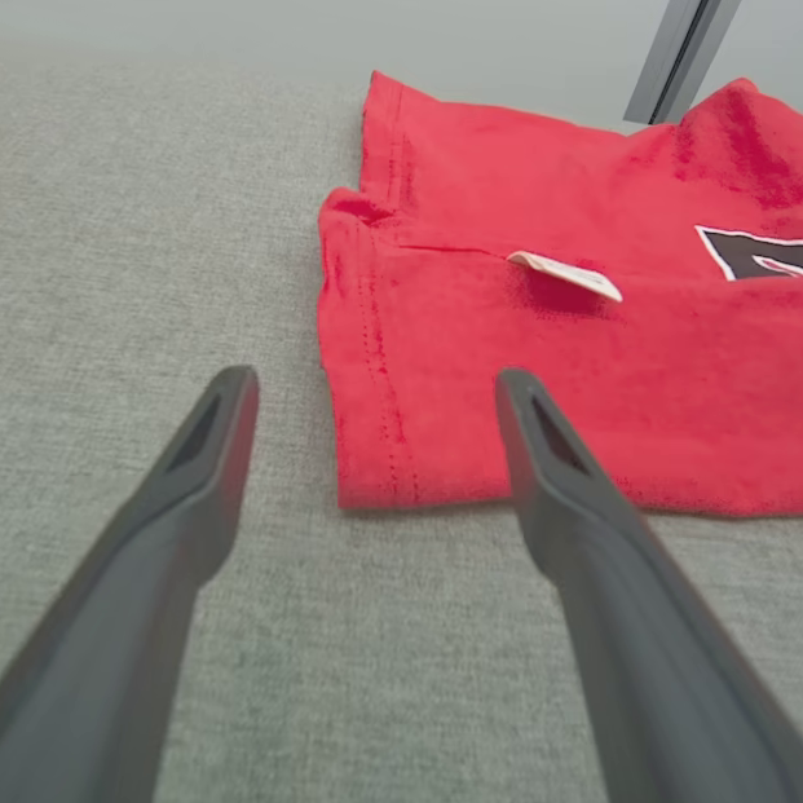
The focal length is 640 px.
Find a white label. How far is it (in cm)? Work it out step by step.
Pixel: (539, 263)
Edge pixels: (515, 252), (619, 291)
Apparent size = sqrt((619 - 515)^2 + (291 - 252)^2) = 111 px
Real size: about 3.3 cm
Distance from the camera = focal length * real size / apparent size = 640 * 3.3 / 111 = 19.0 cm
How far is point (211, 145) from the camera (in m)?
0.267
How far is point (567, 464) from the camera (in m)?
0.085
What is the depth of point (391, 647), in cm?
12.7
